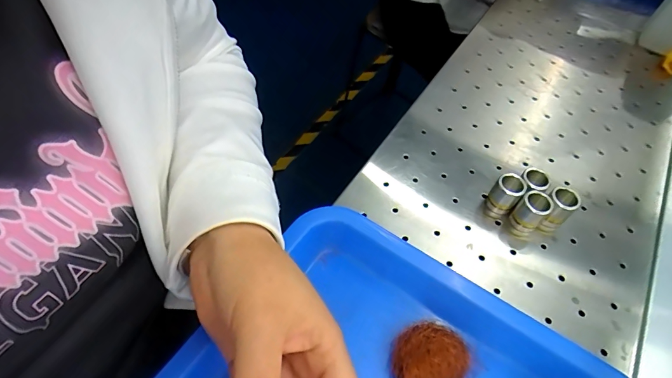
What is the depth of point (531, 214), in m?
0.304
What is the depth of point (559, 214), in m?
0.306
